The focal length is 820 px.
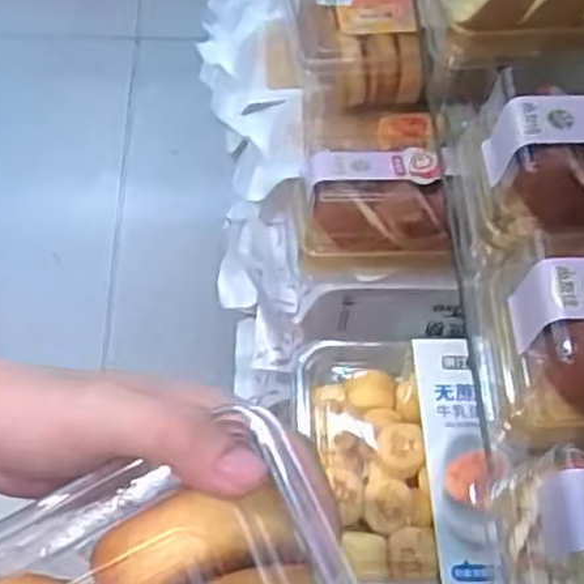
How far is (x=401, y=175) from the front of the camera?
0.650 m

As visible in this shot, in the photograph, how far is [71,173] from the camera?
168.6cm

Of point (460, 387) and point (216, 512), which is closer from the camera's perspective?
point (216, 512)

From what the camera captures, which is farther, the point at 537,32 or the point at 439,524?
the point at 537,32

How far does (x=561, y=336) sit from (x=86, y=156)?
1431 mm

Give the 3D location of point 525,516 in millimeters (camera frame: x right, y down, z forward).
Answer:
(111, 107, 390)

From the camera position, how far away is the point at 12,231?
1649 millimetres

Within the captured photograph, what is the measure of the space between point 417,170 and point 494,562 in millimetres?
313

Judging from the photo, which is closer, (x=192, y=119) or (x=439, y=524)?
(x=439, y=524)

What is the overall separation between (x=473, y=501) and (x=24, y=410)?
325mm

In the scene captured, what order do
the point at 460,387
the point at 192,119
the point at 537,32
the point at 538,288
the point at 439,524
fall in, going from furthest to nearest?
the point at 192,119 → the point at 537,32 → the point at 460,387 → the point at 439,524 → the point at 538,288

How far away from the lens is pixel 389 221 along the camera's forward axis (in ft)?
2.089

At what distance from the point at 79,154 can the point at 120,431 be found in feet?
5.133

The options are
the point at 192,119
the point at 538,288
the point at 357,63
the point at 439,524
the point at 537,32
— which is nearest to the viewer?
the point at 538,288

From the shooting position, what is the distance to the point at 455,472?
19.48 inches

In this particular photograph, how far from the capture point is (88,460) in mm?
235

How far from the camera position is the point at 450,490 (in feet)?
1.605

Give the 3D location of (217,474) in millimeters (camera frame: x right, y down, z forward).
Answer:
(-20, 49, 217)

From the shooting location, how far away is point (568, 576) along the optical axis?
0.360 meters

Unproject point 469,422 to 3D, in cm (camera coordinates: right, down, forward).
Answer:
(11.1, 8.2, 51.7)

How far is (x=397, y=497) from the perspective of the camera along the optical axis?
19.24 inches

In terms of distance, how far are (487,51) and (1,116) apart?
1.388 metres

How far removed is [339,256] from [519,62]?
19.3cm
